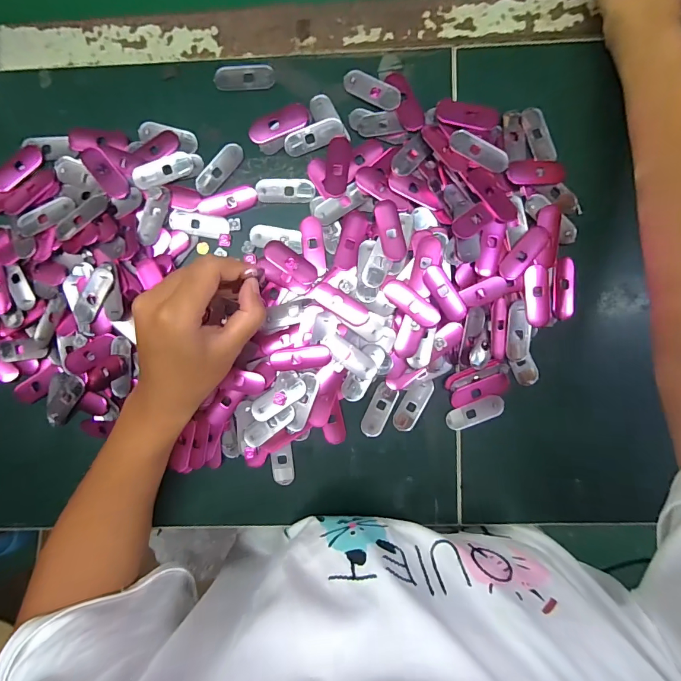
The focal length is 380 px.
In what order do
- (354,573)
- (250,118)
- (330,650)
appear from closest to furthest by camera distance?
1. (330,650)
2. (354,573)
3. (250,118)

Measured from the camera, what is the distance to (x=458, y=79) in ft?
1.052

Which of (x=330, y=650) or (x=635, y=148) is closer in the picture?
(x=330, y=650)

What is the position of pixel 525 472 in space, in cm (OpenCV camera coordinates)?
(17.1, 12.3, 35.5)

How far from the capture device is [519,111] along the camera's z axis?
318 millimetres

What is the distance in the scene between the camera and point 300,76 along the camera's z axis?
1.052 feet

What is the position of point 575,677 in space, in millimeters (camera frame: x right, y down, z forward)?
(120, 172, 194)

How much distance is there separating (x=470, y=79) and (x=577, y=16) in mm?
94

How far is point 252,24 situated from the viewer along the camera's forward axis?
322mm

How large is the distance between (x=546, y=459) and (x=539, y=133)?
27.9 centimetres

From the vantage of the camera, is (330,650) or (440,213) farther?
(440,213)

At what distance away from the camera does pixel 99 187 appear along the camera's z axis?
32.2cm

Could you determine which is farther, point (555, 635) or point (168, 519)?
point (168, 519)

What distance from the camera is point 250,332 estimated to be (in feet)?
0.859

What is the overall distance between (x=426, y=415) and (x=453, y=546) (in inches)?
3.92

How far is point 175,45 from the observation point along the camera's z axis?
0.325 metres

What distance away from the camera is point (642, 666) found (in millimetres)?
196

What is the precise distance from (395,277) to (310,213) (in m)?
0.090

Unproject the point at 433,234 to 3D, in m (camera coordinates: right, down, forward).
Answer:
(0.074, -0.084, 0.308)

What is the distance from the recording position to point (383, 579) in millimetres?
240

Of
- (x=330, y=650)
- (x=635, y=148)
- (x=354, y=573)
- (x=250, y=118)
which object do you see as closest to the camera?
(x=330, y=650)

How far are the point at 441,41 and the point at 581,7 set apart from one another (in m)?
0.112

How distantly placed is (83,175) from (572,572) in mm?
486
